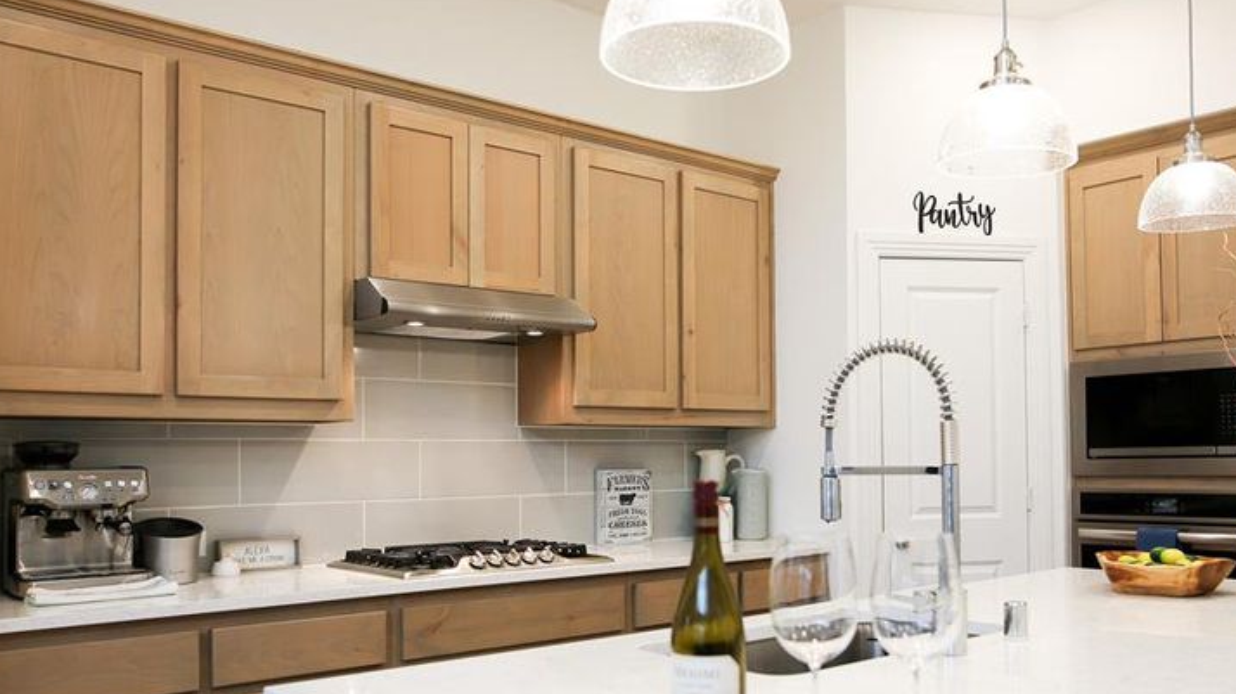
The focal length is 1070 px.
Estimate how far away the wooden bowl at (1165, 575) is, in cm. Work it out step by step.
Edges: (1098, 559), (1234, 568)
Real size ~ 31.3 cm
Size in the image = sqrt((1234 - 1098)**2 + (568 - 559)**2) = 136 px
Distance = focal length * real size / size in the image = 1070 * 31.3 / 136 = 246.3 cm
